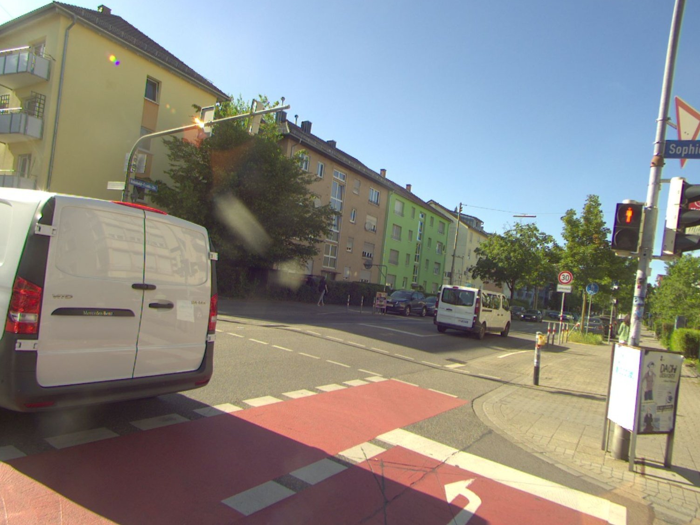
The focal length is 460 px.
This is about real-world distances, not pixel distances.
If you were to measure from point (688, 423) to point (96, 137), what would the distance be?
26.0 m

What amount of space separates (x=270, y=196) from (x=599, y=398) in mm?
16966

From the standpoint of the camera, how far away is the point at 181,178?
24.5m

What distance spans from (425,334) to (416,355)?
569 cm

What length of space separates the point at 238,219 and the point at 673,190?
58.6 feet

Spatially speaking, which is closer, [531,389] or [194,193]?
[531,389]

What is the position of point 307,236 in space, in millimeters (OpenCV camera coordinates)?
(-2468, -1416, 26648)

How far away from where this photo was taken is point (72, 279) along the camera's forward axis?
3.12m

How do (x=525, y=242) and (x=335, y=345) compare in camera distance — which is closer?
(x=335, y=345)

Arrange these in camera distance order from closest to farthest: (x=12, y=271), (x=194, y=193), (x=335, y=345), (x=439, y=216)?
(x=12, y=271) < (x=335, y=345) < (x=194, y=193) < (x=439, y=216)

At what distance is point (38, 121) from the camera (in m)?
21.7

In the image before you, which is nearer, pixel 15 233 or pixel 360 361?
pixel 15 233

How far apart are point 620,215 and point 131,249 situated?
16.9 feet

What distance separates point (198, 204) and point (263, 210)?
11.4 feet

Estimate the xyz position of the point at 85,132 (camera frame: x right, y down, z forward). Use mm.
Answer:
(-13256, -6226, 23147)

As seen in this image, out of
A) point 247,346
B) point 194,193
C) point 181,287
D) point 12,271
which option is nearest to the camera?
point 12,271

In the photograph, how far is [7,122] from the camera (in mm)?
21471

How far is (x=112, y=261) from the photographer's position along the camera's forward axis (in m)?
3.36

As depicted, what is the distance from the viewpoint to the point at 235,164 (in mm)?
22532

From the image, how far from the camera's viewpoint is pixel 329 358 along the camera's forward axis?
922cm

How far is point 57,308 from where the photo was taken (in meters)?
3.04

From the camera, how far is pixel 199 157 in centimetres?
2399

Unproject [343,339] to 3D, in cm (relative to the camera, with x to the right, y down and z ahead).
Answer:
(-18, 203, 1245)
